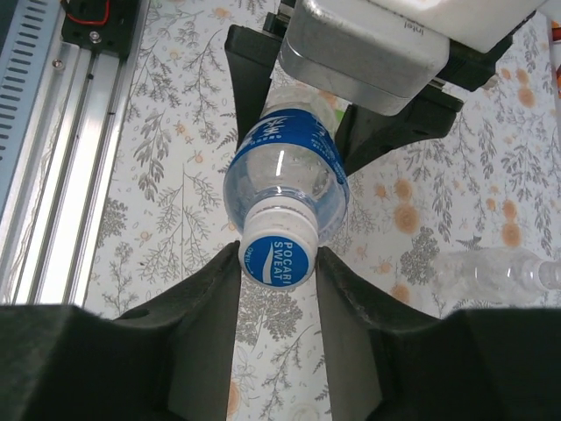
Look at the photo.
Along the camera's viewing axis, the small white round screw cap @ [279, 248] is 12.6 cm out.
